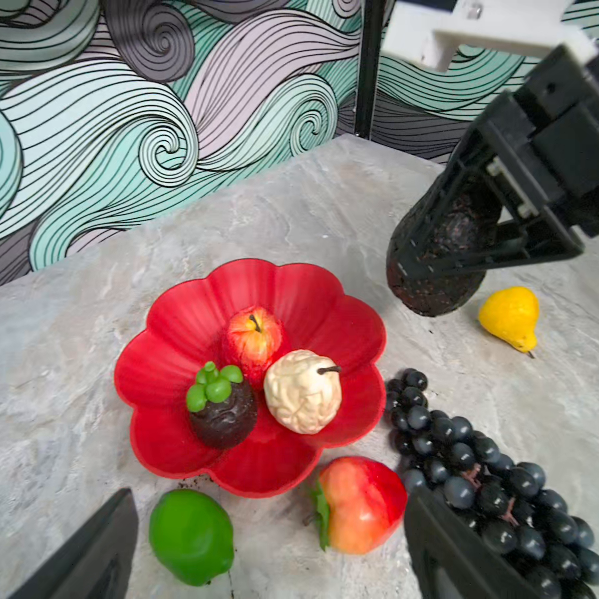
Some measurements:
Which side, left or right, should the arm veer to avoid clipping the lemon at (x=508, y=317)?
left
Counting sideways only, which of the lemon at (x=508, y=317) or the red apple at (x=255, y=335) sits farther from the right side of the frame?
the red apple
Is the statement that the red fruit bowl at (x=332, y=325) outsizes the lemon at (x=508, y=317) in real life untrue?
no
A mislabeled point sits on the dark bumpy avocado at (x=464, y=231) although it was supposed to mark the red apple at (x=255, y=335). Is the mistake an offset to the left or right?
right
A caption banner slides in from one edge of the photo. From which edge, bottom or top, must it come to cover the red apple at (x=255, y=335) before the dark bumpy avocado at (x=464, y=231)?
bottom
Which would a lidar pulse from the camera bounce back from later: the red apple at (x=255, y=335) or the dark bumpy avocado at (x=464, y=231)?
the red apple
